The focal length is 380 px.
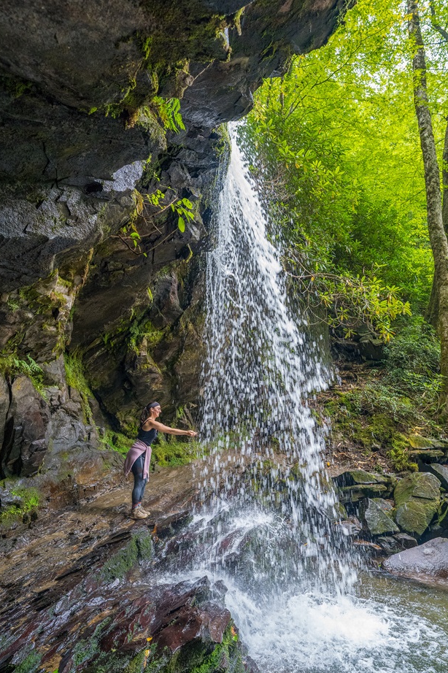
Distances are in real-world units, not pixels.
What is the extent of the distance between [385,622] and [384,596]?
65 cm

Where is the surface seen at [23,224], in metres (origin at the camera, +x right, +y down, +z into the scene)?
(-1.82, -1.01, 3.56)

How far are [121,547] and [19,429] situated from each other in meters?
2.37

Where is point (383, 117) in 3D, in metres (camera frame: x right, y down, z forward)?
(4.40, -6.03, 10.77)

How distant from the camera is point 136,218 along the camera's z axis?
20.3 feet

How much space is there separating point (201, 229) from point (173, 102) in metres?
3.92

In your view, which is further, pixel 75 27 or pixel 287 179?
pixel 287 179

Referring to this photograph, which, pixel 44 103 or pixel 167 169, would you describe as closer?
pixel 44 103

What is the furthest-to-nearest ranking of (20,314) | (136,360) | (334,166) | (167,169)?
(334,166), (136,360), (167,169), (20,314)

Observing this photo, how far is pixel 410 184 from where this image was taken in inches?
473

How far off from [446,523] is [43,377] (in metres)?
7.33

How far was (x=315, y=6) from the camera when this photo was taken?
3.82m

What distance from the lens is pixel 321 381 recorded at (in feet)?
33.5

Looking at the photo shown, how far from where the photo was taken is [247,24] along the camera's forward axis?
12.7 ft

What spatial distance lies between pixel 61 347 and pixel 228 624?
16.3ft

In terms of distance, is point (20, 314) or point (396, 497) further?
point (396, 497)

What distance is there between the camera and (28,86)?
2.41m

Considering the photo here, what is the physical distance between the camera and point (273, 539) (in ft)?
18.8

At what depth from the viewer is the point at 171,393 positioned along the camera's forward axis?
8.84 meters

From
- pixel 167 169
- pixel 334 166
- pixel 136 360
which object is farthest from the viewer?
pixel 334 166

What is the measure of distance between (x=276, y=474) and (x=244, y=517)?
1.45 m

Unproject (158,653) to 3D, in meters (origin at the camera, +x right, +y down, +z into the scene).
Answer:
(-0.53, 2.56, 3.02)

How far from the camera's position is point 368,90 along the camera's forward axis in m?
9.79
